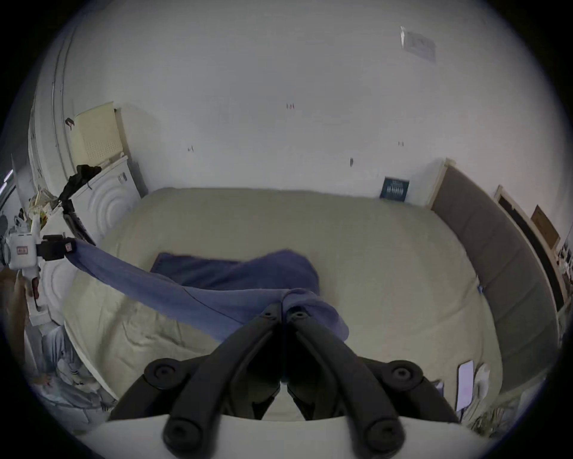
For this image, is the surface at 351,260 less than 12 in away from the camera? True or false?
false
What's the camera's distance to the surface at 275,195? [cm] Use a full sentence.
The surface at 275,195 appears at a camera distance of 91.2 cm.
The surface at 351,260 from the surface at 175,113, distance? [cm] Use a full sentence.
Measured point to point, the surface at 351,260 and the surface at 175,113 are 123.1 cm apart.
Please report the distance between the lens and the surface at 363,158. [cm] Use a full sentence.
Along the camera's viewing axis, the surface at 363,158 is 80.7 cm out.
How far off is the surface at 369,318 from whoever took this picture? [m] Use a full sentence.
The camera is separated from the surface at 369,318 by 0.385 m.
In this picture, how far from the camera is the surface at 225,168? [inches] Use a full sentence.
In this image, the depth of the surface at 225,168 is roughly 37.7 in.
